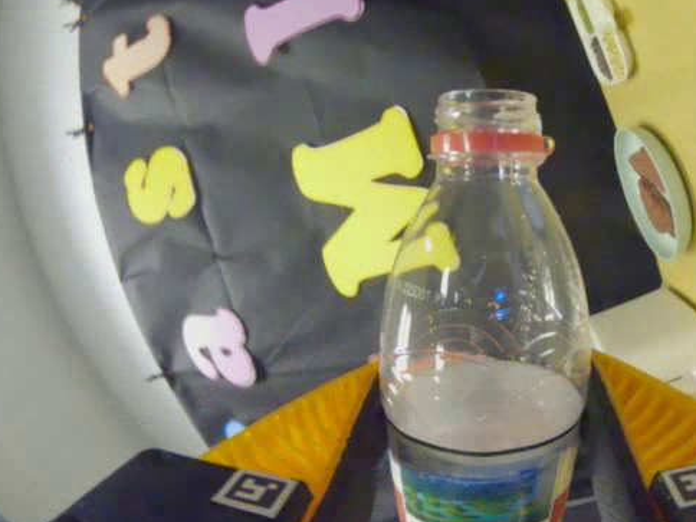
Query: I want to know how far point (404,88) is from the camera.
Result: Around 82 centimeters.
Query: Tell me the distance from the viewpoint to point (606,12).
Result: Around 44 centimeters.
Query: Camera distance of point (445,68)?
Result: Around 78 centimeters.
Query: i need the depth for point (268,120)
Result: Around 98 centimeters.
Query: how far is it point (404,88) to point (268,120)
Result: Around 32 centimeters.
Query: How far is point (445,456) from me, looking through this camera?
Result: Around 10 centimeters.
